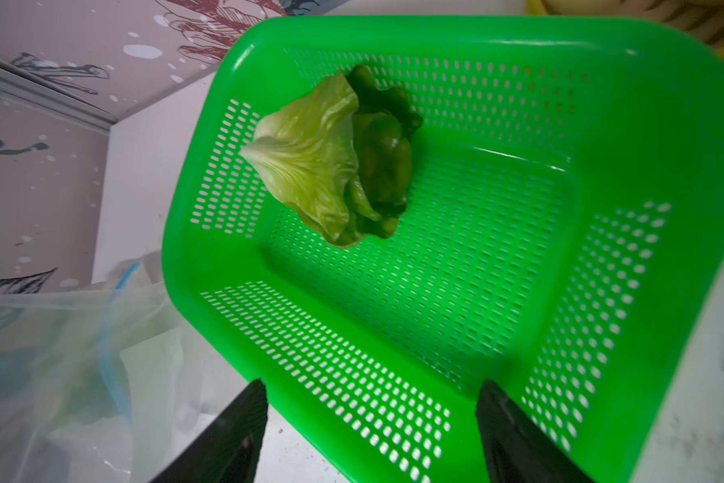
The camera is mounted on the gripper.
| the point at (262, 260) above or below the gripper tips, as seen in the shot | Above. |
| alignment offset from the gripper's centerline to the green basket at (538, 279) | 131 millimeters to the right, 33 millimeters down. |
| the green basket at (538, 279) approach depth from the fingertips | 115 millimeters. |
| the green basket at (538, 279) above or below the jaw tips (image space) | Above. |
